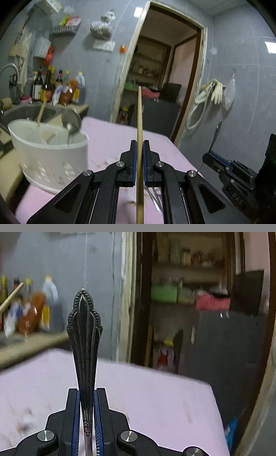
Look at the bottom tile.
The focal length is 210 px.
The camera's distance to the metal fork near <84, 337> comes out to 111 mm.
Point <235, 394> has a depth from the camera of 1253 mm.
The camera is separated from point <174, 414> by 369 mm.
Out of point <238, 245> and point <189, 346>, the one further from the camera is point <238, 245>.
Seen from the camera, point <139, 242> lies at a depth of 963 mm.
